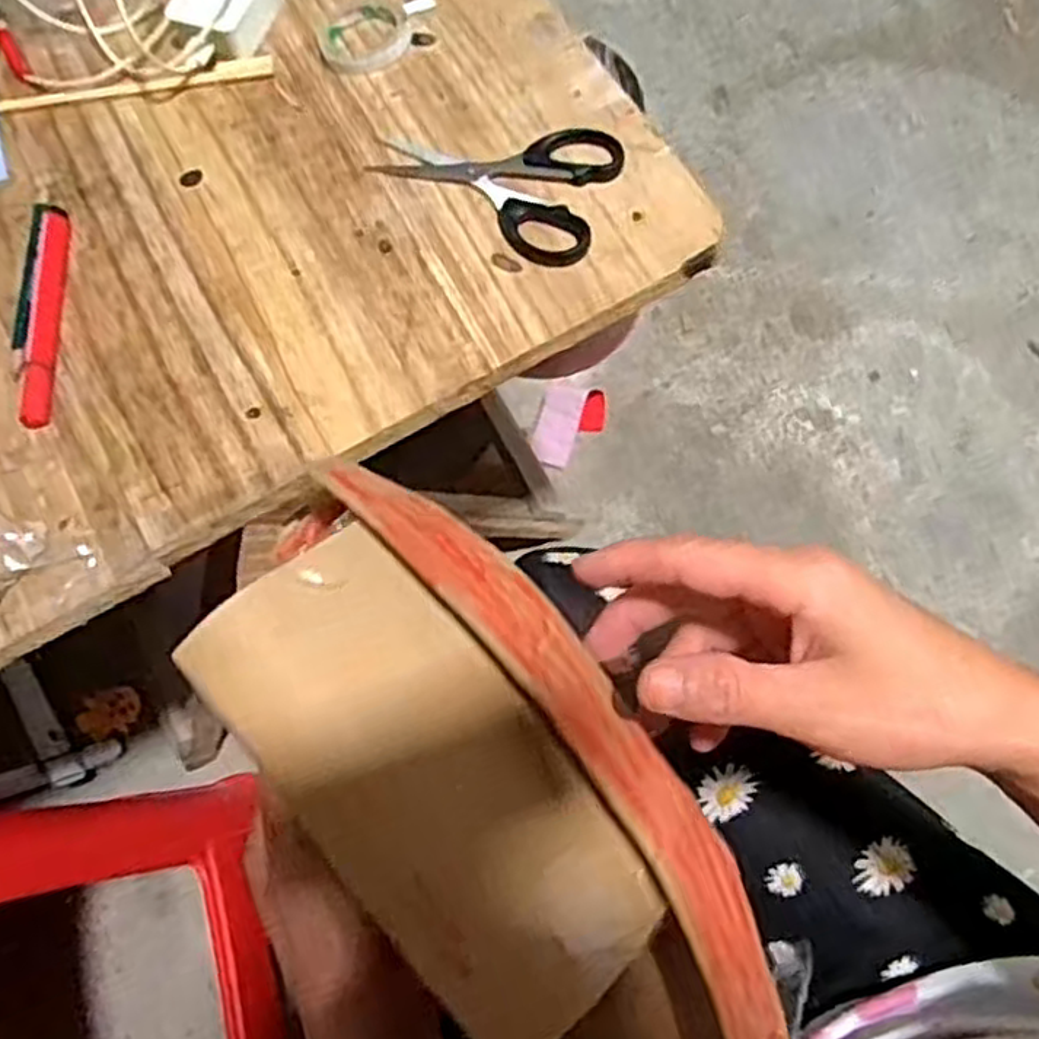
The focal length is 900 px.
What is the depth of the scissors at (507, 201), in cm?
46.5
